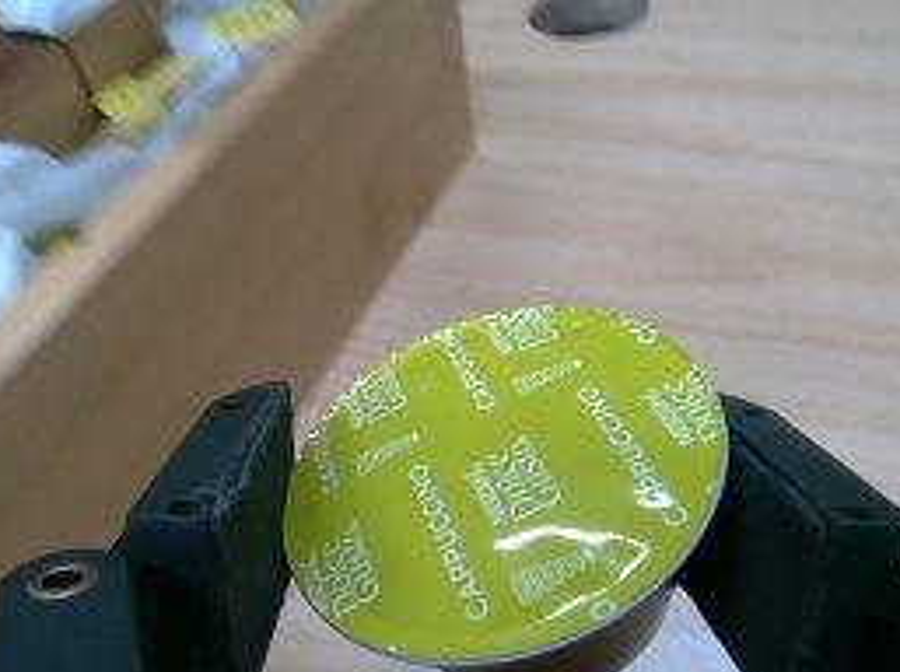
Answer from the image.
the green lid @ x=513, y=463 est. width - 0.046 meters.
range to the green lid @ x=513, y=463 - 0.077 meters.
